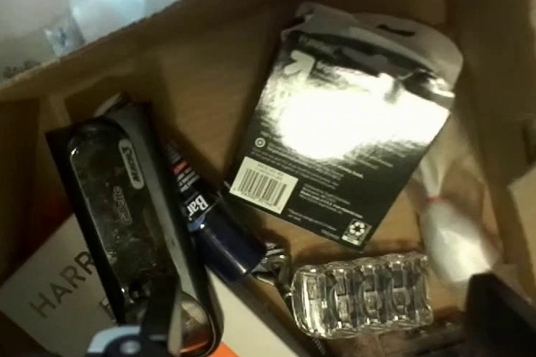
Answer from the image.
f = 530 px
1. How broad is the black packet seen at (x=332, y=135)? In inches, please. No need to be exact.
4 in
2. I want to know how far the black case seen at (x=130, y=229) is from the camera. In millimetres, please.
287 mm
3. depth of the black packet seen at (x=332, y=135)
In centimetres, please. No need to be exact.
29 cm
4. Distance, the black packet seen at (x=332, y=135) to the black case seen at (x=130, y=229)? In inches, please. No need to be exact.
5 in
